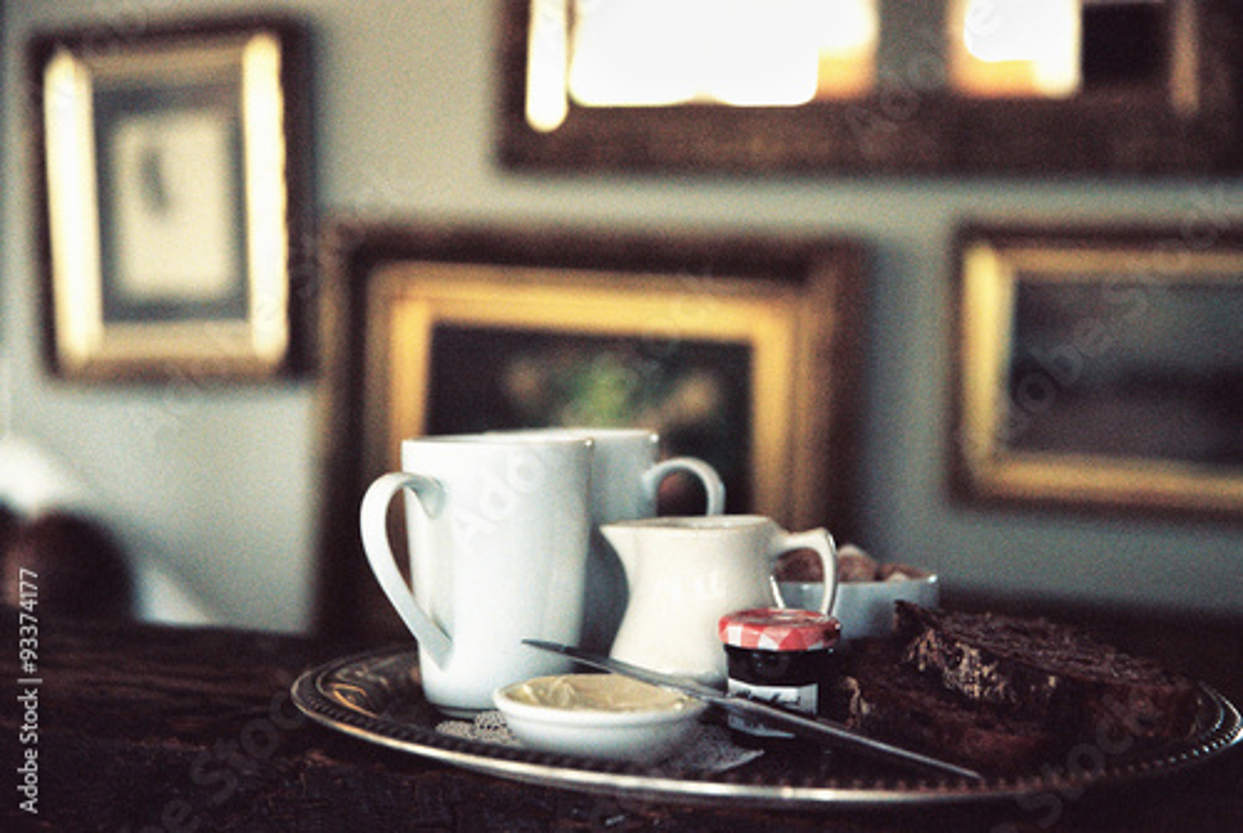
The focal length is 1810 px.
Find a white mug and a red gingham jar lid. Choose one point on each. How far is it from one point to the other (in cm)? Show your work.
White mug: pixel (486, 558), depth ≈ 69.1 cm
Red gingham jar lid: pixel (779, 630), depth ≈ 65.4 cm
Offset in the image plane ≈ 11.1 cm
Depth offset = 69.1 - 65.4 = 3.7 cm
Straight-line distance = √(offset in the image plane² + depth offset²) = √(11.1² + 3.7²) = 11.7 cm
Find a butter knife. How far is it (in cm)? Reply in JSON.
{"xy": [761, 714], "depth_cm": 64.4}
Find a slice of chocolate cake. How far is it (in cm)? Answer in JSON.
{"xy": [1047, 675], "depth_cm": 65.5}
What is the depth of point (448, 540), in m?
0.692
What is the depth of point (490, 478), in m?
0.684
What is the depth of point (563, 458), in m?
0.692
